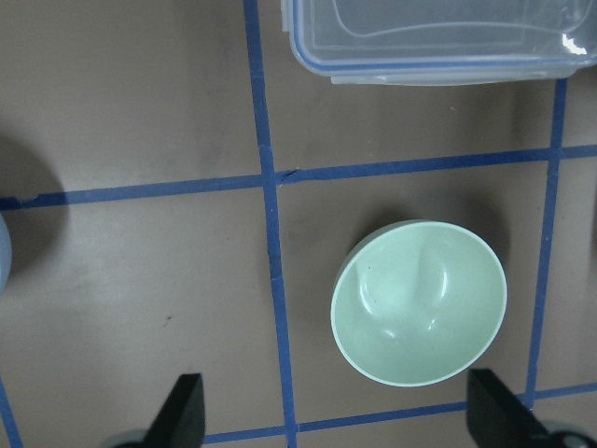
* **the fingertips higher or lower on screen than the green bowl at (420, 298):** lower
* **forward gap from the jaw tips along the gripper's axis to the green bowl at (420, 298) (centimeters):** 21.1
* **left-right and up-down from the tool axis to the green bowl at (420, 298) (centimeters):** right: 9.0 and down: 2.9
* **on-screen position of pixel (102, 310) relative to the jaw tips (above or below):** above
